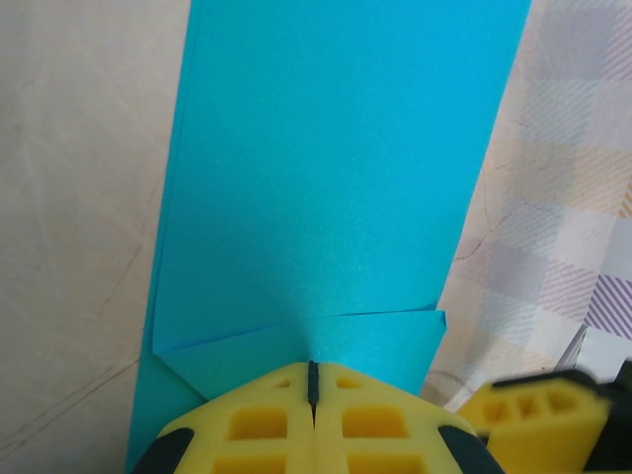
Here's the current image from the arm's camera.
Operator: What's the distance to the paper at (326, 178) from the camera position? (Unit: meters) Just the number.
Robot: 0.079
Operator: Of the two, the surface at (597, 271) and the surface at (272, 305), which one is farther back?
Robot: surface at (597, 271)
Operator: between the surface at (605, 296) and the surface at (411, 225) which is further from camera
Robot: surface at (605, 296)
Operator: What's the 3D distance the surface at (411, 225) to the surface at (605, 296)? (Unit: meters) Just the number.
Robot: 0.617
